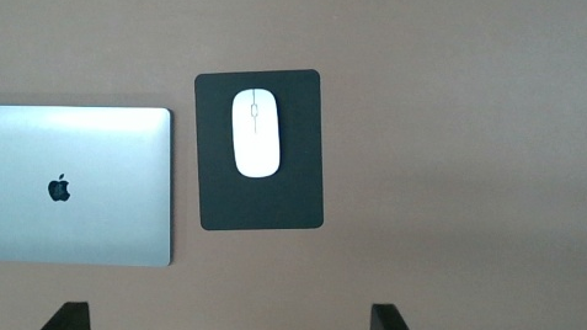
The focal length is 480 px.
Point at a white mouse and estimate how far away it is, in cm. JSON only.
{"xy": [254, 108], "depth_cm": 61.6}
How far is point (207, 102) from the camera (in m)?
0.627
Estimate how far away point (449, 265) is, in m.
0.628
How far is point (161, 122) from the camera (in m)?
0.623
